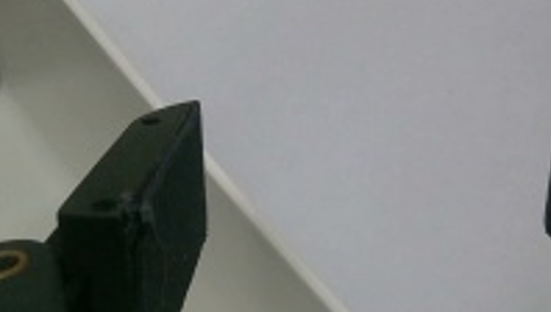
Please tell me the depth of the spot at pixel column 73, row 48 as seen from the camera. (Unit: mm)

about 174 mm

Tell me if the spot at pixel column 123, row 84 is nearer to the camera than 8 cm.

no

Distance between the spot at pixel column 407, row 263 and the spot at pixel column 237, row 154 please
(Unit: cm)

about 8.7 cm

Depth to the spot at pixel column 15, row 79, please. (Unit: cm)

about 23.2 cm

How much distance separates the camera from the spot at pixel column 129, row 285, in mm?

about 73 mm

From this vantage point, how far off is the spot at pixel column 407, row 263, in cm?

about 25.7 cm

